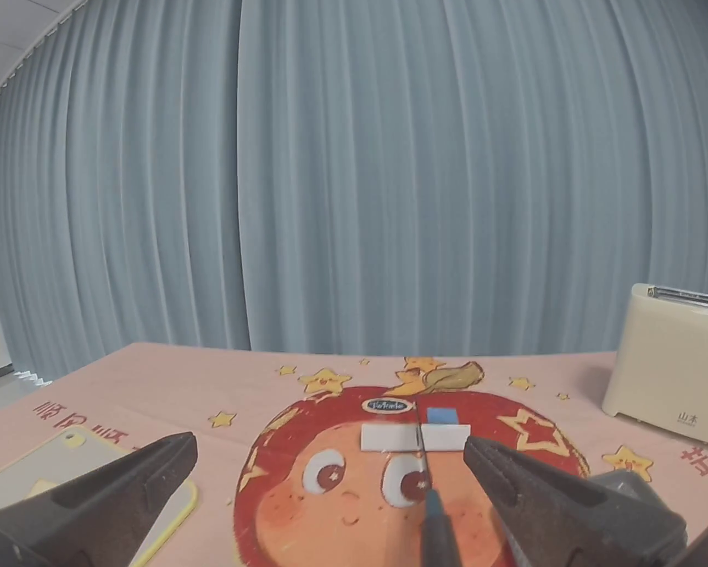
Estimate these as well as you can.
The range from the camera to the spot at 422,439 is eleven inches.
The range from the camera to the spot at 166,223 is forty-three inches.
The estimated distance from the spot at 413,105 to the spot at 130,210 is fifty-two inches.
The z-distance from the camera to the spot at 413,105 is thirty-five inches.
A straight line from the spot at 250,303 to the spot at 422,439 would be thirty-six inches long.
The depth at the spot at 250,303 is forty-one inches.
